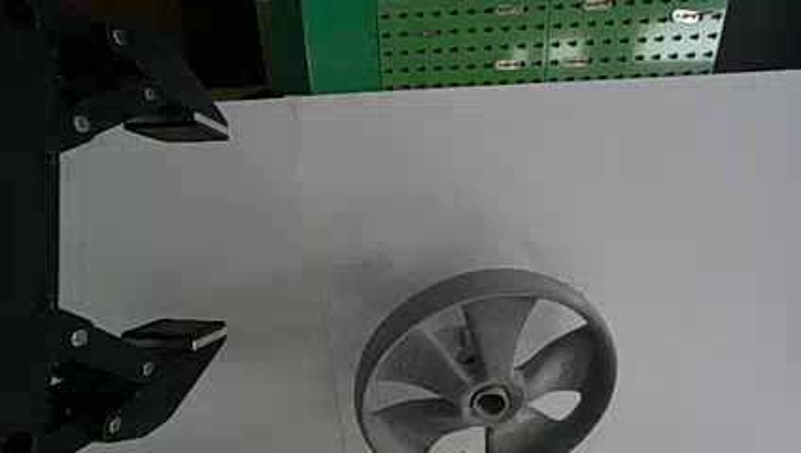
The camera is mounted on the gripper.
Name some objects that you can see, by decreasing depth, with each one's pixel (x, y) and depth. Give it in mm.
1. green perforated metal panel: [424, 44]; 774 mm
2. green perforated metal panel: [584, 36]; 754 mm
3. green perforated metal panel: [667, 36]; 742 mm
4. gray metal wheel: [477, 385]; 419 mm

